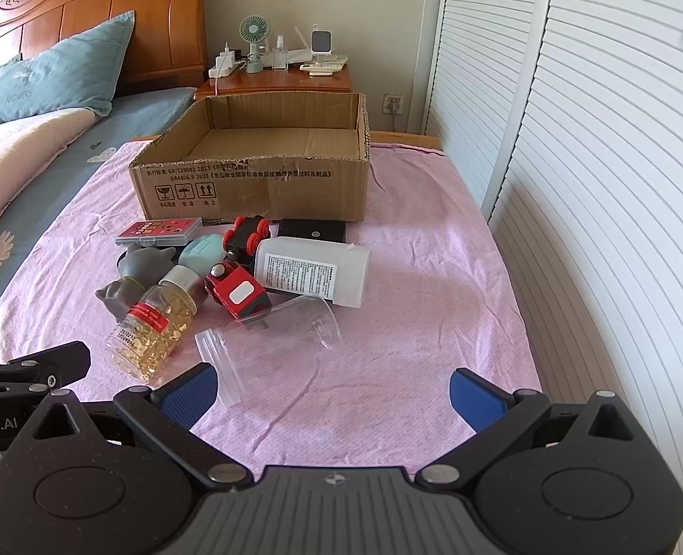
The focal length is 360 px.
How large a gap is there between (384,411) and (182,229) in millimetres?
259

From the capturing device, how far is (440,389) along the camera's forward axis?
0.25 metres

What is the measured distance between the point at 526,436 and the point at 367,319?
0.23 m

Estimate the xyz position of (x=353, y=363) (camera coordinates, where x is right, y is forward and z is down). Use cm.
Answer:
(0.9, 26.5, 6.4)

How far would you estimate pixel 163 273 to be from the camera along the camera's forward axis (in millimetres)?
281

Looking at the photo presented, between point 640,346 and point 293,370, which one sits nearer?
point 293,370

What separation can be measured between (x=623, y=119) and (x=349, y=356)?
445 mm

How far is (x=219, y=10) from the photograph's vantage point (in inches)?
40.27

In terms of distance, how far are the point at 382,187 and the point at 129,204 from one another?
0.33 metres

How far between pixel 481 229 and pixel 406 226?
9.0 cm

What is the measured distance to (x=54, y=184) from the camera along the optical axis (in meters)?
0.61

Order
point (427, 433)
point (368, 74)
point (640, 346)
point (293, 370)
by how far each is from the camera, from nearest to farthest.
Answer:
point (427, 433), point (293, 370), point (640, 346), point (368, 74)

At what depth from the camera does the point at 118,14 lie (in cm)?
84.6

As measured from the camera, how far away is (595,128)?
1.262 feet

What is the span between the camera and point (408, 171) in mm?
476

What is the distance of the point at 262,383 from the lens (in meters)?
0.25

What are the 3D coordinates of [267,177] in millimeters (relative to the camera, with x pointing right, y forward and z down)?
(-72, 338, -97)

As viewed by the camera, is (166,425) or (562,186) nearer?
(166,425)

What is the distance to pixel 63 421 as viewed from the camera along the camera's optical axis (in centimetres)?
6.6

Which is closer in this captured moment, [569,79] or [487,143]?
[569,79]

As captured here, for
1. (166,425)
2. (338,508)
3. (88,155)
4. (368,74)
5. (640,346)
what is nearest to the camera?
(338,508)

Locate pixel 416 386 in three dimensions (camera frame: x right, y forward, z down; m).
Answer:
(0.055, 0.252, 0.079)

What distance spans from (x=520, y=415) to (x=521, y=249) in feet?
2.08
